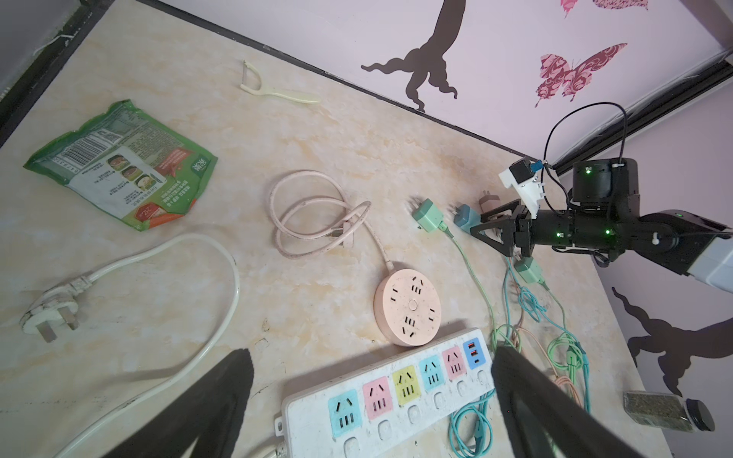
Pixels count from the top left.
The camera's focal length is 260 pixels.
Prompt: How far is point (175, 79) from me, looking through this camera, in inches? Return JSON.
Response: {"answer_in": 15.2}

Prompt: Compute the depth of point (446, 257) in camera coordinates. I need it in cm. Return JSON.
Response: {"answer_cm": 47.7}

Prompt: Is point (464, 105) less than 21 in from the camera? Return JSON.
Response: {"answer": false}

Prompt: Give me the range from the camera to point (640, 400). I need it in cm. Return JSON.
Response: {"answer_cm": 50.8}

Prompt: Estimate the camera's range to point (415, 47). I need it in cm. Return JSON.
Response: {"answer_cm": 54.4}

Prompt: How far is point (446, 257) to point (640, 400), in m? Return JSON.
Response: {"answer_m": 0.480}

